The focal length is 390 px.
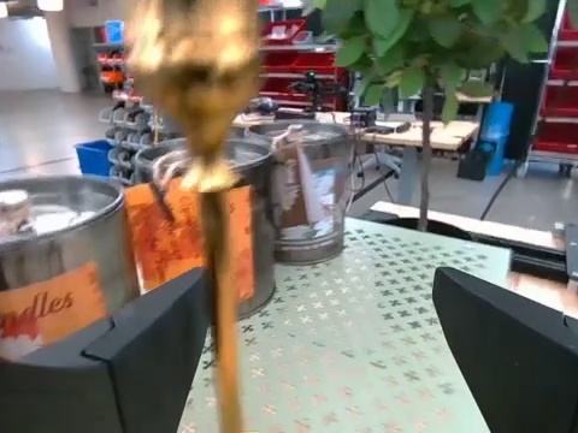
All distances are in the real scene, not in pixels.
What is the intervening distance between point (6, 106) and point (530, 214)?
6.224m

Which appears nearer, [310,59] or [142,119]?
[142,119]

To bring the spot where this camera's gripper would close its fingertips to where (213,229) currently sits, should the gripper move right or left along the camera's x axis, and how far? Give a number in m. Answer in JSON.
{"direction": "left", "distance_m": 0.027}

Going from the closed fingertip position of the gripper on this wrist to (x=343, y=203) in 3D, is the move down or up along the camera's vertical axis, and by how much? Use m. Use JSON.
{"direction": "up", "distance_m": 0.029}

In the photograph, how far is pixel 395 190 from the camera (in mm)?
2940

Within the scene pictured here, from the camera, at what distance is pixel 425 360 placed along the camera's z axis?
190 millimetres

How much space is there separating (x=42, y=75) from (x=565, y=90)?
6107 mm

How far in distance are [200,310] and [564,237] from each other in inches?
27.96

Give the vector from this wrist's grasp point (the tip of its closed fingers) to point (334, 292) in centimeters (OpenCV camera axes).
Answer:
(1.8, 2.9, 14.0)

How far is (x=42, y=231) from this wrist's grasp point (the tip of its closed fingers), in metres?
0.086

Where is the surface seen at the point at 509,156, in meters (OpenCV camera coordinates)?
(2.121, -0.570, 3.710)

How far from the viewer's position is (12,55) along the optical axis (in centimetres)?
506.4

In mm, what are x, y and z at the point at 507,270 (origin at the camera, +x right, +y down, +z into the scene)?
(154, 38, 272)

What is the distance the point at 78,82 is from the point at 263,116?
4.022 meters

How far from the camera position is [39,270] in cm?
11.5

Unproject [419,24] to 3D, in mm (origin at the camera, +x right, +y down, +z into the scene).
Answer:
(101, -148, 299)

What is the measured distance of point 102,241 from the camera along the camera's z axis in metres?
0.132

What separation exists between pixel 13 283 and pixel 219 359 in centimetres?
6.7

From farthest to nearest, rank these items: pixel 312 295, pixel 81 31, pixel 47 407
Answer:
pixel 81 31, pixel 312 295, pixel 47 407

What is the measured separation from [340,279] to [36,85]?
630.6cm

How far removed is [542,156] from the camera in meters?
3.709

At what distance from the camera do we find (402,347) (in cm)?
19.9

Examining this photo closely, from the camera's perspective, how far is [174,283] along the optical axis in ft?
0.303

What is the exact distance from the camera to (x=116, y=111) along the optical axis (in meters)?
3.064

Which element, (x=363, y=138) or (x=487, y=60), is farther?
(x=363, y=138)

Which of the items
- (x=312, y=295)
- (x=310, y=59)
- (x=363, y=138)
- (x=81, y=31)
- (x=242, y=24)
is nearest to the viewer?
(x=242, y=24)

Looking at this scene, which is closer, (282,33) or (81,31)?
(282,33)
